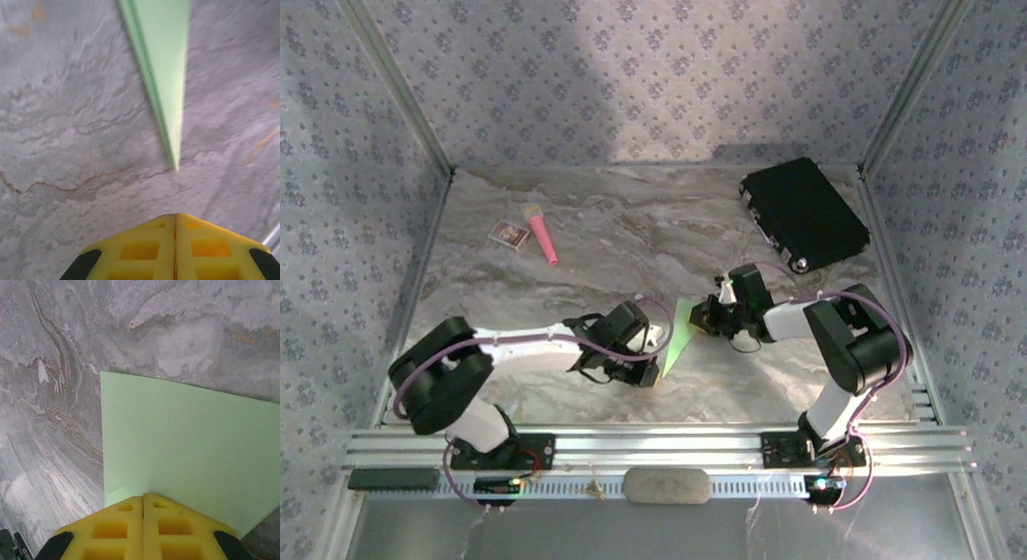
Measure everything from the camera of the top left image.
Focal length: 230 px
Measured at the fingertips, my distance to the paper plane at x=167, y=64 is 67 mm.
